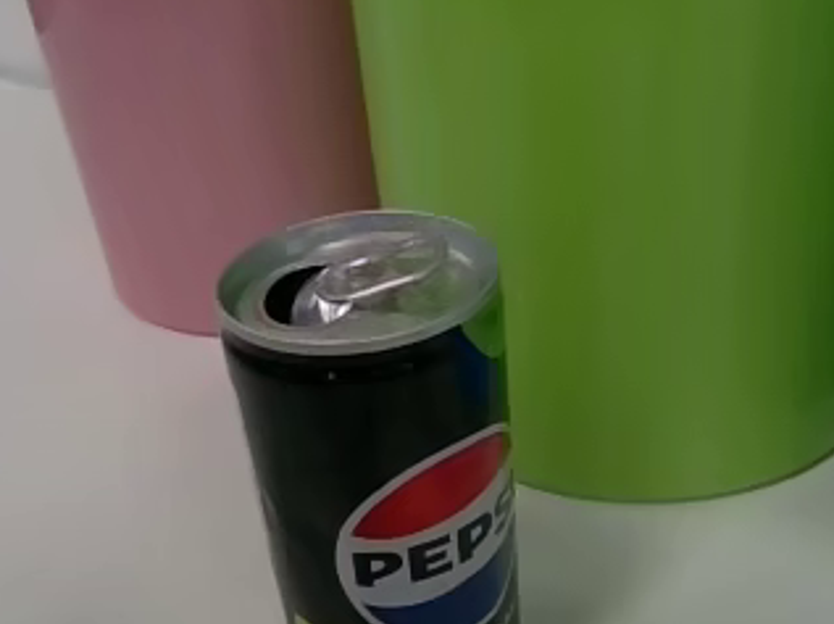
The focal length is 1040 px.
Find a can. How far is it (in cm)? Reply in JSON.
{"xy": [374, 412], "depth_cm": 17.2}
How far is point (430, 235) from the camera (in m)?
0.193
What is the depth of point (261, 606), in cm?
26.4
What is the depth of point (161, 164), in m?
0.348
